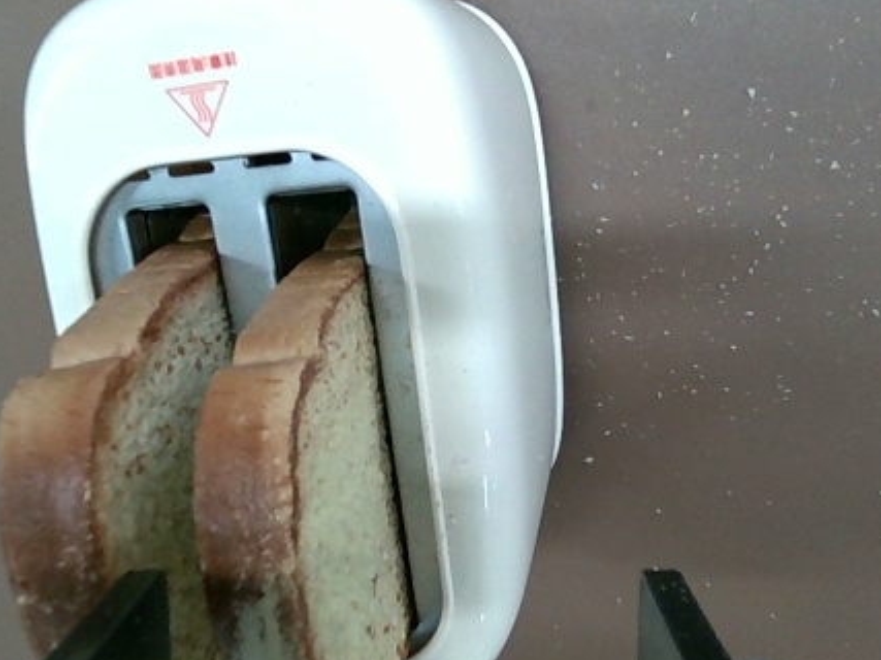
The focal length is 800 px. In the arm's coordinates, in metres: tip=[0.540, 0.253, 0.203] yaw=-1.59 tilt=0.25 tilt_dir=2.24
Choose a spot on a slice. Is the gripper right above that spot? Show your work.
Slice: at (93, 436)
Where the gripper would land: (456, 472)
Gap right in the picture: about -0.058 m
Gap up in the picture: about 0.036 m
Picture right, in the arm's axes = (cos(yaw), sin(yaw)) = (cos(-1.59), sin(-1.59)) = (-0.019, -1.000)
Picture up, in the arm's axes = (-sin(yaw), cos(yaw)) = (1.000, -0.019)
Move = gap right * picture right + gap up * picture up = -0.058 * (-0.019, -1.000) + 0.036 * (1.000, -0.019) = (0.037, 0.057) m
New position = tip + move = (0.540, 0.253) + (0.037, 0.057) = (0.577, 0.310) m
Distance to move = sqrt(0.037^2 + 0.057^2) = 0.068 m
Lined up (within 0.02 m)? 0.068 >= 0.02, so no
